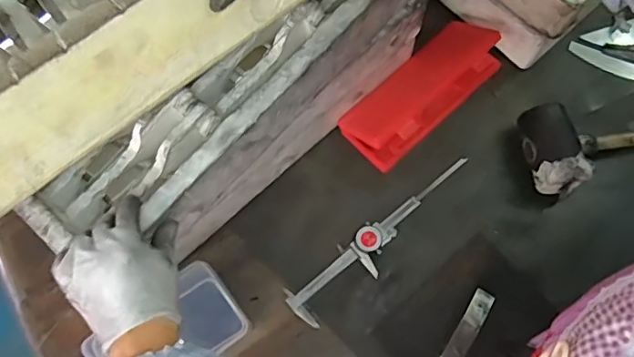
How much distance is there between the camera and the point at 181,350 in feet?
1.31

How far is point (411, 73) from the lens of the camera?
0.79 m

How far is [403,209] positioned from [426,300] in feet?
0.44

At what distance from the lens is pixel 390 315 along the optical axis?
2.291 ft

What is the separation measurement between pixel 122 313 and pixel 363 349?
378 millimetres

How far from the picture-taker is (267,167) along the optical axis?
2.359ft

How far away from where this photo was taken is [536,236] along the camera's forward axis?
0.75m

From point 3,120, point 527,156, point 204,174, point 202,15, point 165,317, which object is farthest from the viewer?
point 527,156

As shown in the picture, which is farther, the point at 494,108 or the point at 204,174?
the point at 494,108

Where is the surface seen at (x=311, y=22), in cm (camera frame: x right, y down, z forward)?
(-0.6, -17.0, 56.8)

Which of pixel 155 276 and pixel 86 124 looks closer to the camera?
pixel 86 124

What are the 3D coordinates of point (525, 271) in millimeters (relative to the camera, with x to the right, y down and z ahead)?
(287, 129, 718)

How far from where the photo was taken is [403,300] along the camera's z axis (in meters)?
0.72

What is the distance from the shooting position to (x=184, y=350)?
0.40 meters

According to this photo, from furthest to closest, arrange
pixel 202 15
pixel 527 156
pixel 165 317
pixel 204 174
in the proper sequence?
pixel 527 156, pixel 204 174, pixel 165 317, pixel 202 15

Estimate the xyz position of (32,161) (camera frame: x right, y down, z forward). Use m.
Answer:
(-0.195, -0.012, 0.357)

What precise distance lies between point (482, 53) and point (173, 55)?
0.56 metres

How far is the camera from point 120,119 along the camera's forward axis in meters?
0.38

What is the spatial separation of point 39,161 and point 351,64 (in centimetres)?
38.9

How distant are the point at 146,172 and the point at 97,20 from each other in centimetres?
24.3

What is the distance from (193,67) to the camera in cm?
38.5

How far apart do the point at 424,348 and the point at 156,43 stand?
0.52 m

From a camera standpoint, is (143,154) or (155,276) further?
(143,154)
